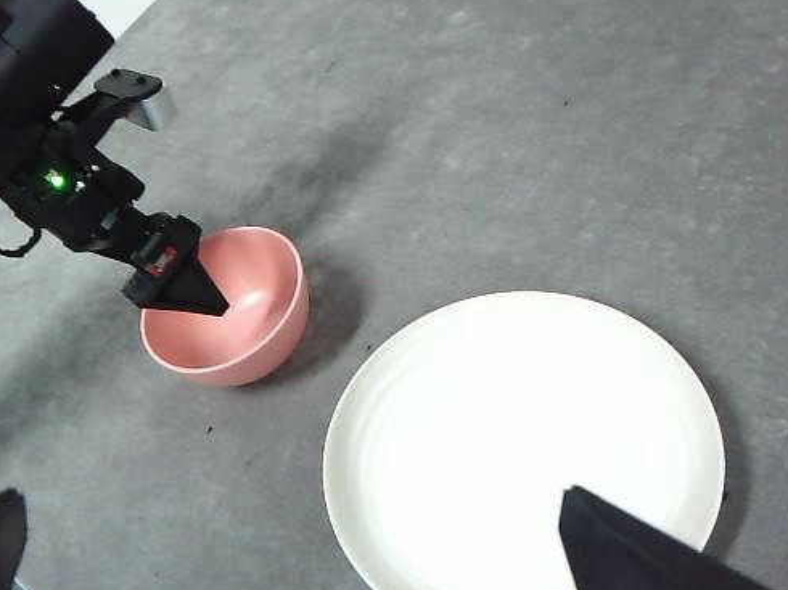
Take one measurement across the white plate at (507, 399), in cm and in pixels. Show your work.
Physical span ≈ 20.0 cm
Edges: (370, 584), (666, 344)
Span in pixels = √((666 − 370)² + (584 − 344)²) = 381 px
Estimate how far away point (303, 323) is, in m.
0.48
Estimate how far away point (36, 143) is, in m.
0.40
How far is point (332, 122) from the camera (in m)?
0.64
